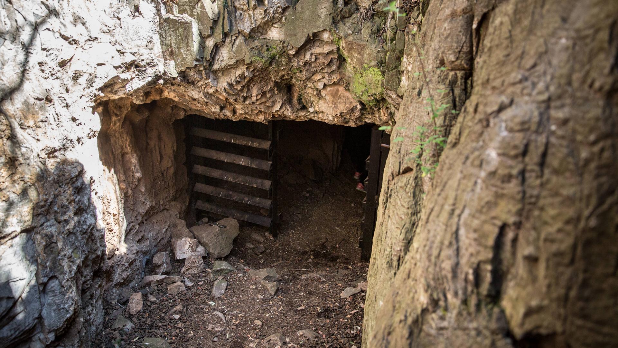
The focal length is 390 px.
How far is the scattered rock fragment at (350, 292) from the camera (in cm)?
418.4
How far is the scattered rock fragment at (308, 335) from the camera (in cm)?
359.0
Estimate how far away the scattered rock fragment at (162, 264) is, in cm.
460.9
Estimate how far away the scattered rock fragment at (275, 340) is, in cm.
350.0
